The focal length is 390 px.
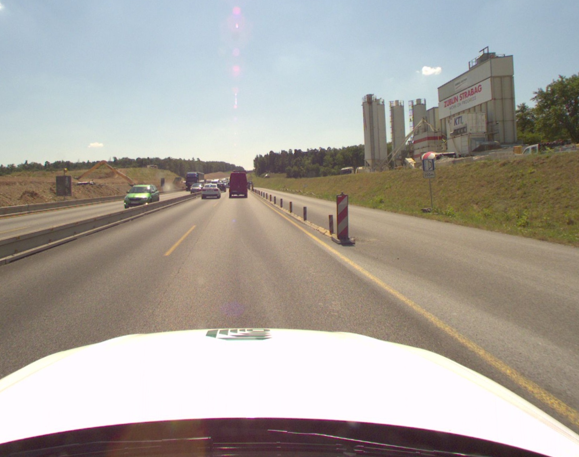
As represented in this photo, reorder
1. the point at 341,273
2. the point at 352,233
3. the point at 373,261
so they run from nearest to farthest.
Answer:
the point at 341,273 → the point at 373,261 → the point at 352,233

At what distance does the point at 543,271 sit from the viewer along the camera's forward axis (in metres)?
7.40

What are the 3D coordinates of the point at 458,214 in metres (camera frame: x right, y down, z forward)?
(7.62, -0.72, 19.49)

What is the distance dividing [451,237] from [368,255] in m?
3.84

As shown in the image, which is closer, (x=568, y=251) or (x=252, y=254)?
(x=252, y=254)

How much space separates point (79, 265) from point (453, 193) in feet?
70.5

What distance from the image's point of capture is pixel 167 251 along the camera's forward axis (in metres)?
8.71

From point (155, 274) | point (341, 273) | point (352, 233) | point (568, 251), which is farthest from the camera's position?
point (352, 233)

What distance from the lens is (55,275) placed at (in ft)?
21.0

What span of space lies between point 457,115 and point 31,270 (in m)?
71.1

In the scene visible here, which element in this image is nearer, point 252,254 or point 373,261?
point 373,261

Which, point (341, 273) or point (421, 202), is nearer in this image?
point (341, 273)

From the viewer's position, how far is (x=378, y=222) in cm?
1552

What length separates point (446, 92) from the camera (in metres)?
69.7

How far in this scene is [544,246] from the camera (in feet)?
33.1

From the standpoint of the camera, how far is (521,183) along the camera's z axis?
64.0 feet

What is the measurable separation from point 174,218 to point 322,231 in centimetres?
782

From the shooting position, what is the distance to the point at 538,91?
60631 mm

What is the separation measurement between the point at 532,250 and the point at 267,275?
20.6 feet

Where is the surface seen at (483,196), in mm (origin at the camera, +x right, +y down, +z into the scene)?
(9346, -1683, 20895)

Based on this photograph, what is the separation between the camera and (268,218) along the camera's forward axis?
17.0 metres

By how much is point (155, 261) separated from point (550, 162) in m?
19.2

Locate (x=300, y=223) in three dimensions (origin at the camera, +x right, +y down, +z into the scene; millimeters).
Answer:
(299, -215, 14833)
